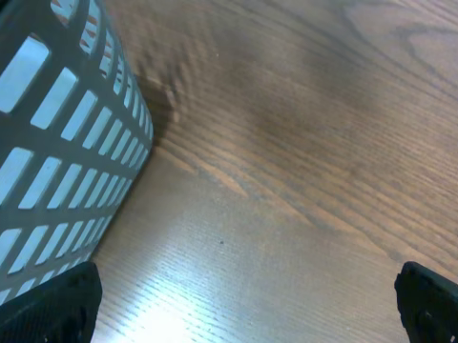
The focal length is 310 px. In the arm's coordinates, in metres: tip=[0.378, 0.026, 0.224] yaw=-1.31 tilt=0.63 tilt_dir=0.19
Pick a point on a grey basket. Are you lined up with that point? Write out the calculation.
Grey basket: pixel (45, 124)
Going straight down, the gripper lands at: (231, 242)
Offset right in the picture ≈ -0.080 m
Offset up in the picture ≈ 0.056 m
Picture right, in the arm's axes = (cos(yaw), sin(yaw)) = (cos(-1.31), sin(-1.31)) = (0.258, -0.966)
Picture up, in the arm's axes = (-sin(yaw), cos(yaw)) = (0.966, 0.258)
Move = offset right × picture right + offset up × picture up = -0.080 × (0.258, -0.966) + 0.056 × (0.966, 0.258) = (0.033, 0.092) m
New position = tip + move = (0.378, 0.026) + (0.033, 0.092) = (0.411, 0.118) m
Length of the move = √(0.033² + 0.092²) = 0.098 m
Lined up (within 0.02 m)? 0.098 ≥ 0.02, so no
